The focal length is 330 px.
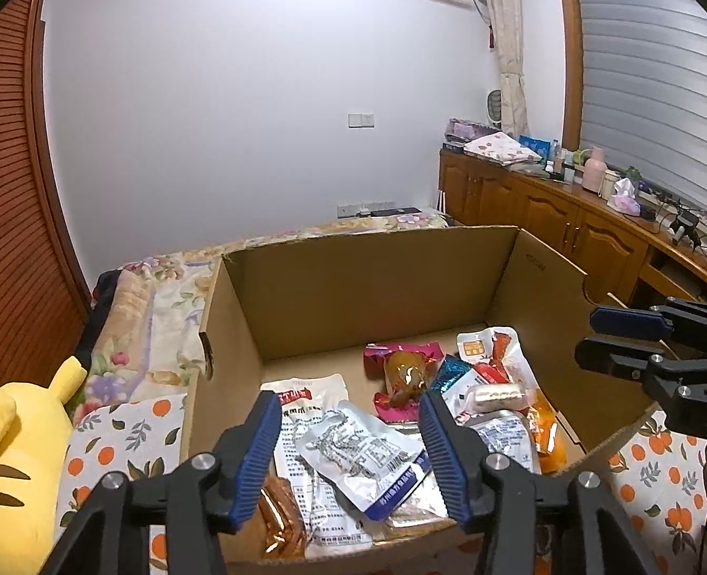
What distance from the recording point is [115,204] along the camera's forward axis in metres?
1.503

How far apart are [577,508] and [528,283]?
11.28 inches

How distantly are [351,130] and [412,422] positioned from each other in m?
1.910

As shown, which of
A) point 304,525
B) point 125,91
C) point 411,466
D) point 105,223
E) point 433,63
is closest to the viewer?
point 304,525

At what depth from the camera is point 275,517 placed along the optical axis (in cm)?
14.7

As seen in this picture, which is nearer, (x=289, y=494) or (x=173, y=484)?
(x=173, y=484)

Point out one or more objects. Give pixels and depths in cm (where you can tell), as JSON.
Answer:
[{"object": "pink packet", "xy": [404, 371], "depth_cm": 26.2}, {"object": "yellow plush toy", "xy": [11, 466]}, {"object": "open cardboard box", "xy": [354, 281], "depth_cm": 29.8}, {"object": "silver packet", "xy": [359, 456], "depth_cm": 19.0}, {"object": "white packet", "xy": [312, 387], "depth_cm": 27.7}, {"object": "wooden cabinet", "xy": [565, 218], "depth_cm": 123.4}]

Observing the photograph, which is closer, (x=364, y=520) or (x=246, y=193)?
(x=364, y=520)

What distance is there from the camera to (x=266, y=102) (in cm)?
156.7

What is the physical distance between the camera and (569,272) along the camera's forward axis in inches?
9.77

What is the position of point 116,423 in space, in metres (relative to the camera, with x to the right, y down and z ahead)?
(-0.234, 0.128, 0.234)

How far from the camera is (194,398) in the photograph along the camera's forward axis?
13.1 cm

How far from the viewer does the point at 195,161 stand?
5.218 feet

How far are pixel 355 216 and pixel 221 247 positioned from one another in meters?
1.111

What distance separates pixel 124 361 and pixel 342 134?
170.6 cm

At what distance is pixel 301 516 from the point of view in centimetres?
16.1

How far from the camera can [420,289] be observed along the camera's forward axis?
0.321 m

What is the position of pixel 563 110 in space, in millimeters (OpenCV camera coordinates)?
(1211, -1062, 1384)
